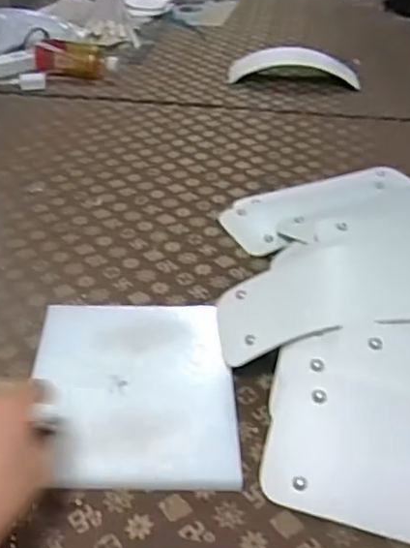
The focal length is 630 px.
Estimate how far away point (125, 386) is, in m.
0.615
